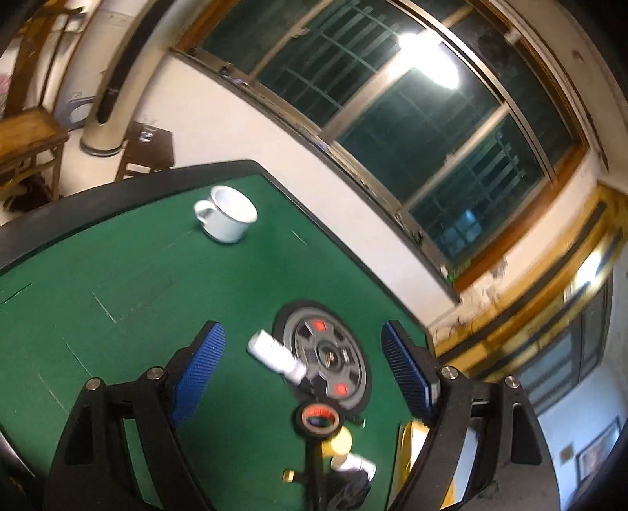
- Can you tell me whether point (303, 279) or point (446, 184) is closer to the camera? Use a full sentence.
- Checking point (303, 279) against point (446, 184), the one with less depth is point (303, 279).
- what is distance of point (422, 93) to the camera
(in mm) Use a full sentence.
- Seen from the camera, point (422, 93) lies at a depth of 1072 millimeters.
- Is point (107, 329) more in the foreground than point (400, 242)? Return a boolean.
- true
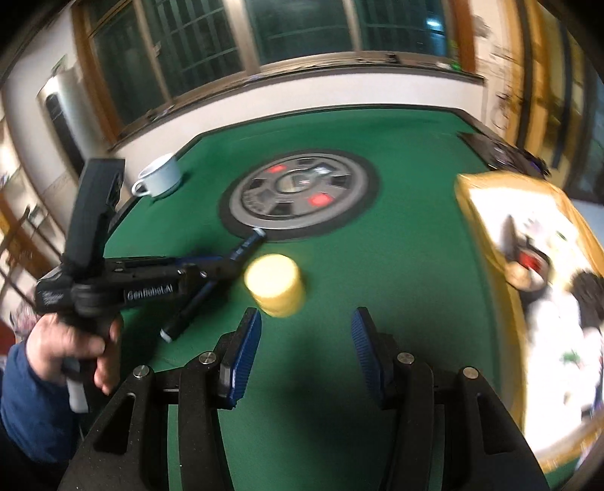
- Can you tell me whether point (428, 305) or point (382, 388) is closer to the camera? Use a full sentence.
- Checking point (428, 305) against point (382, 388), the one with less depth is point (382, 388).
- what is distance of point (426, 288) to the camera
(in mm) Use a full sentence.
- Seen from the camera, point (426, 288) lies at a depth of 174 millimeters.
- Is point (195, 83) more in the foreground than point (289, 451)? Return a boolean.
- false
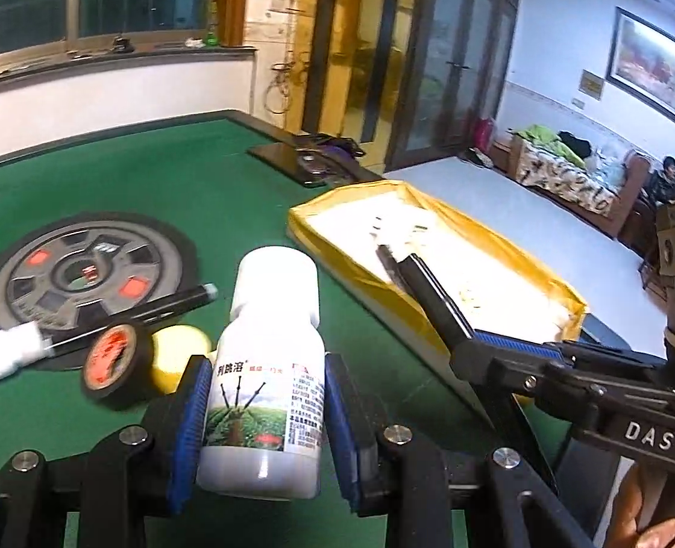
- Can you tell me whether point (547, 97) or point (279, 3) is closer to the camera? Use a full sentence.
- Checking point (547, 97) against point (279, 3), the one with less depth is point (279, 3).
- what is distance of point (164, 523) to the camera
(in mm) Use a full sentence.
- Seen from the camera, point (164, 523) lies at a depth of 151 millimeters.
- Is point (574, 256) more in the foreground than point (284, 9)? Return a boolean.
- false
